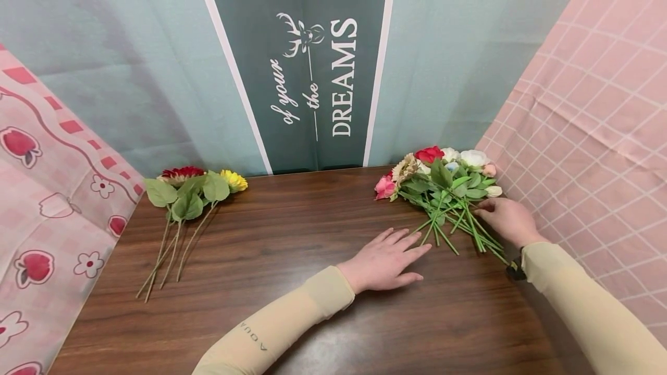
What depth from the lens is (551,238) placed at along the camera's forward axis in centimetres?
55.0

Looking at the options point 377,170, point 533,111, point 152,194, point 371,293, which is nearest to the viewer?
point 371,293

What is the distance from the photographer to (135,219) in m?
0.616

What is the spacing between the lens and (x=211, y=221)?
1.998ft

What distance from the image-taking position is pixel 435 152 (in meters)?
0.660

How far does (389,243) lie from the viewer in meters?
0.468

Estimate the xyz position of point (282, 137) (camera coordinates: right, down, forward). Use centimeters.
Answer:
(-12.4, -14.8, 64.4)

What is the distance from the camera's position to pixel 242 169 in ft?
2.342

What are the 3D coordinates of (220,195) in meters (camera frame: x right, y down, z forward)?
(-0.280, 0.022, 0.623)

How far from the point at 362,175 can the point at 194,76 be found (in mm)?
498

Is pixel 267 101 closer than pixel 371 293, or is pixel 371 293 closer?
pixel 371 293

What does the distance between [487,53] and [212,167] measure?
74.3cm

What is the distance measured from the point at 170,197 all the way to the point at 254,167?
23.0 cm

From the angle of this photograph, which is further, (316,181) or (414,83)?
(316,181)

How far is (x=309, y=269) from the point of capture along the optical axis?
1.721 feet

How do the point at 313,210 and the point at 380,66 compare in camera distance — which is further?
the point at 313,210

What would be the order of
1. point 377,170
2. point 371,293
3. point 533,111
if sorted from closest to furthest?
point 371,293 < point 533,111 < point 377,170

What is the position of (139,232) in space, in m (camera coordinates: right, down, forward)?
(-0.468, 0.122, 0.595)

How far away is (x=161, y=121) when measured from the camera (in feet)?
1.787

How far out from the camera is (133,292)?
19.30 inches

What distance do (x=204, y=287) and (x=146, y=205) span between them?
1.062ft

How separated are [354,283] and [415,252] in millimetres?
142

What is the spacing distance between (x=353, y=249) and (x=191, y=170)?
446 mm
